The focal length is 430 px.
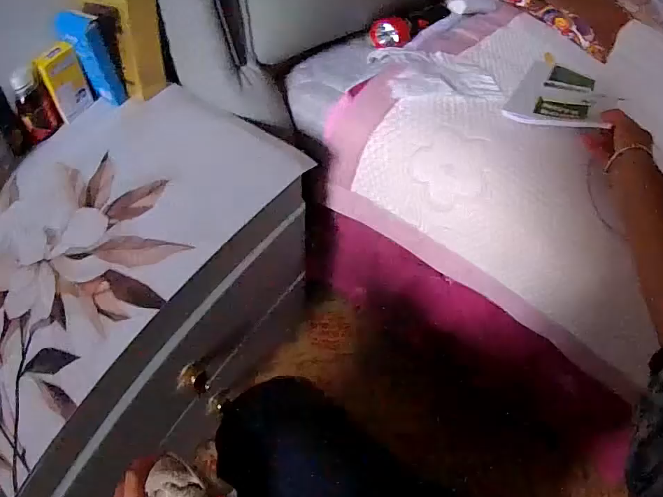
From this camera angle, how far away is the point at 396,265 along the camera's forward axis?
2.152 feet

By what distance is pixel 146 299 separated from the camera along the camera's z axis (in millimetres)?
386

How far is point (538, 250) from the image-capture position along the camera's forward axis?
0.47 meters

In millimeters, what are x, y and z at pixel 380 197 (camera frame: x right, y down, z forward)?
(63, -67, 555)

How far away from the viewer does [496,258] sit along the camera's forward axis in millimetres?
495

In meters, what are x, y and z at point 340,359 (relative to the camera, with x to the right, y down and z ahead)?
(0.016, 0.220, 0.843)

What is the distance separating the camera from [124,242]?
0.42 m

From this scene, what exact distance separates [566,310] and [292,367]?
1.879ft

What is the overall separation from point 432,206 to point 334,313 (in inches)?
17.06

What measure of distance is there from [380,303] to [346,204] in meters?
0.24

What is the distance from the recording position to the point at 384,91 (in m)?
0.51

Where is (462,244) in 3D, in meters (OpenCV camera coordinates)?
(0.160, -0.006, 0.516)

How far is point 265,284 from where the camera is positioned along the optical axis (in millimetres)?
582

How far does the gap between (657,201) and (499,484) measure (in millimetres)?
509

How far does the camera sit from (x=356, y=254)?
0.72m

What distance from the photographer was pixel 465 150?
1.584ft
